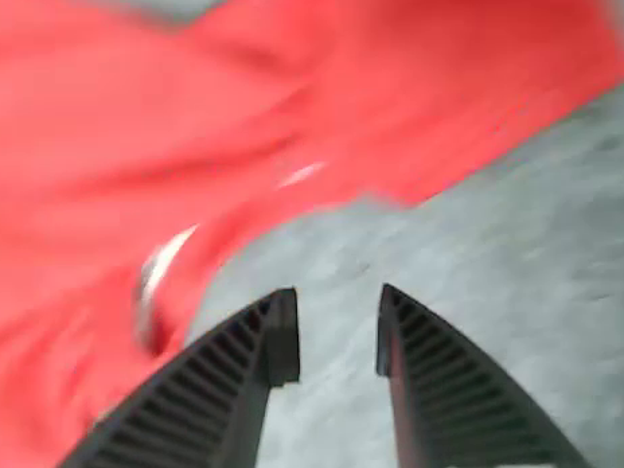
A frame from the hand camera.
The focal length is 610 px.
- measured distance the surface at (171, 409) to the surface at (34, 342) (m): 0.19
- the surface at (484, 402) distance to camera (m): 0.09
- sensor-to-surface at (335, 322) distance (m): 0.25
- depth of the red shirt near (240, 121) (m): 0.24
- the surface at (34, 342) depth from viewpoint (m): 0.26
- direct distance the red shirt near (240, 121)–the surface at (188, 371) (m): 0.15
